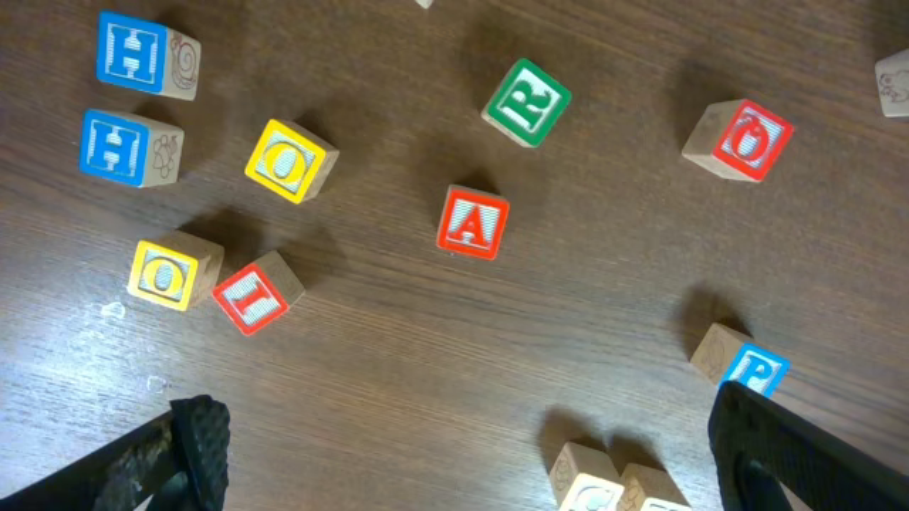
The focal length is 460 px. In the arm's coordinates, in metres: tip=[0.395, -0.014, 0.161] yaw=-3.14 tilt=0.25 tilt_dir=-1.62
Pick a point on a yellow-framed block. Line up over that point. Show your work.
Yellow-framed block: at (291, 161)
Going straight down, the gripper lands at: (448, 254)
Gap right in the image ≈ -0.075 m
Gap up in the image ≈ 0.051 m
Image right, in the arm's axes = (cos(yaw), sin(yaw)) = (cos(-3.14), sin(-3.14)) = (-1.000, -0.002)
Image up, in the arm's axes = (-sin(yaw), cos(yaw)) = (0.002, -1.000)
Move = gap right · image right + gap up · image up = -0.075 · (-1.000, -0.002) + 0.051 · (0.002, -1.000) = (0.075, -0.051) m
New position = tip + move = (0.395, -0.014) + (0.075, -0.051) = (0.470, -0.065) m
Distance to move = √(0.075² + (-0.051)²) = 0.091 m
Lined up before the move (within 0.02 m)? 0.091 ≥ 0.02, so no
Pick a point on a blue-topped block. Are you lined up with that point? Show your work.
Blue-topped block: at (131, 151)
Going straight down, the gripper lands at: (448, 254)
Gap right in the image ≈ -0.151 m
Gap up in the image ≈ 0.055 m
Image right, in the arm's axes = (cos(yaw), sin(yaw)) = (cos(-3.14), sin(-3.14)) = (-1.000, -0.002)
Image up, in the arm's axes = (-sin(yaw), cos(yaw)) = (0.002, -1.000)
Move = gap right · image right + gap up · image up = -0.151 · (-1.000, -0.002) + 0.055 · (0.002, -1.000) = (0.151, -0.055) m
New position = tip + move = (0.395, -0.014) + (0.151, -0.055) = (0.546, -0.069) m
Distance to move = √(0.151² + (-0.055)²) = 0.161 m
Lined up (within 0.02 m)? 0.161 ≥ 0.02, so no
